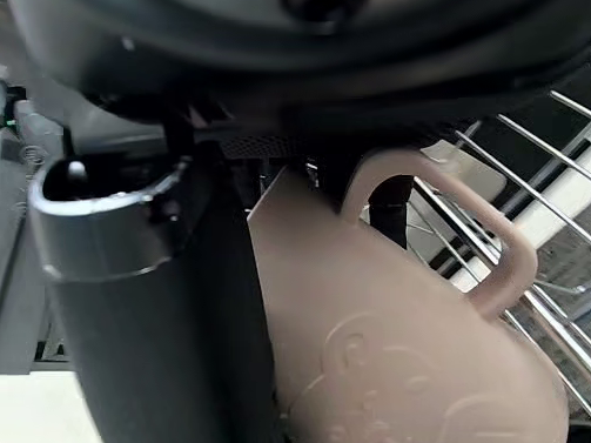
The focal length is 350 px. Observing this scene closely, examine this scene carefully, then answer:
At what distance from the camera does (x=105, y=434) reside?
5.6 cm

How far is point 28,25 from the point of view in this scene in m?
0.049

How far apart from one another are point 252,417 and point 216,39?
65mm

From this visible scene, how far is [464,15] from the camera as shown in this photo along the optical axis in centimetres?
4.5

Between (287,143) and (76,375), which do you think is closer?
(76,375)

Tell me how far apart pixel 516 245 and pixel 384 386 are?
0.051 m

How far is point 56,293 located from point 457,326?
0.309ft

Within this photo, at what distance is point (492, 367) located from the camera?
0.098m

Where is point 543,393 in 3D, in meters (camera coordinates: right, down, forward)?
(0.071, 0.050, 0.101)

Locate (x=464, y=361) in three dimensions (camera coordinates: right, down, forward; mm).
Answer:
(46, 38, 96)

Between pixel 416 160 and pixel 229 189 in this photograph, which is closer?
pixel 229 189

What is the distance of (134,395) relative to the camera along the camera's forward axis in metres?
0.051

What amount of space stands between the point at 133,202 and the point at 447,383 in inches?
3.62

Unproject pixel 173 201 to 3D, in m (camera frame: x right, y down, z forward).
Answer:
(-0.016, -0.003, 0.047)

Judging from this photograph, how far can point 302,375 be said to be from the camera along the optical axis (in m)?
0.091

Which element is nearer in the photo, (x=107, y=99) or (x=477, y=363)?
(x=107, y=99)

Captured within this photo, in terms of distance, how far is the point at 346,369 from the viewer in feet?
0.301

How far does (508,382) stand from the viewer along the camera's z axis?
98 millimetres

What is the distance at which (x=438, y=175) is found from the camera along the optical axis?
0.090 meters

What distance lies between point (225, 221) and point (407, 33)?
3.9 centimetres

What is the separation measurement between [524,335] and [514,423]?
2.6 cm
